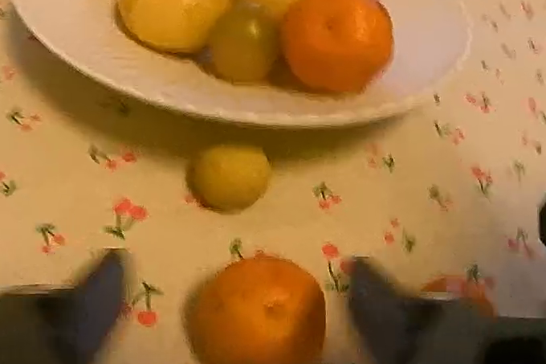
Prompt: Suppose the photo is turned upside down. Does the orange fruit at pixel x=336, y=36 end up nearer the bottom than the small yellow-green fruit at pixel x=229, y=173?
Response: yes

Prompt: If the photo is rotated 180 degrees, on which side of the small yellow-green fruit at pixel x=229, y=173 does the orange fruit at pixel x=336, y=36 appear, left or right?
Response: left

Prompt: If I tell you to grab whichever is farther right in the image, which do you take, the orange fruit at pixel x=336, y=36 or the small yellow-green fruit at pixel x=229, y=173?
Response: the orange fruit

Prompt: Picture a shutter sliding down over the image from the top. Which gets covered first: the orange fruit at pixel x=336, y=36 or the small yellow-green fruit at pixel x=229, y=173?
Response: the orange fruit

